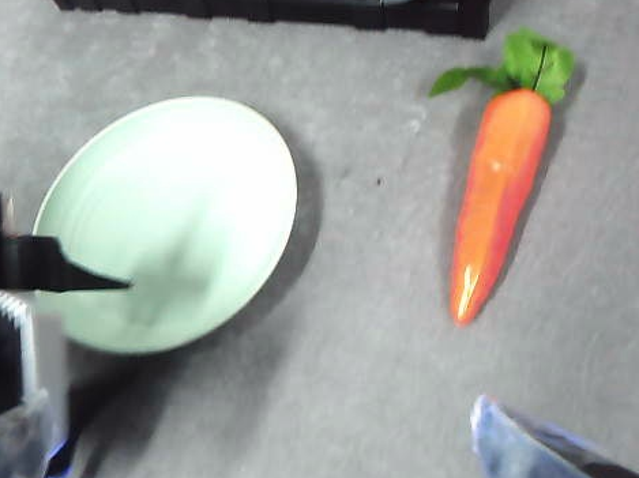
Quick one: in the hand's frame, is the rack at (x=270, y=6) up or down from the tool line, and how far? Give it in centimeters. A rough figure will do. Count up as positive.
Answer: 11
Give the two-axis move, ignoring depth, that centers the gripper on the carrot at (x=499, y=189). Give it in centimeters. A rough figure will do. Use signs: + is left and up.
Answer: -13, 0
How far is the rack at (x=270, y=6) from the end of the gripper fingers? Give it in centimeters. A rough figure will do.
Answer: 43
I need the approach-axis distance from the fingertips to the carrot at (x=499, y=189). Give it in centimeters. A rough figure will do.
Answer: 23
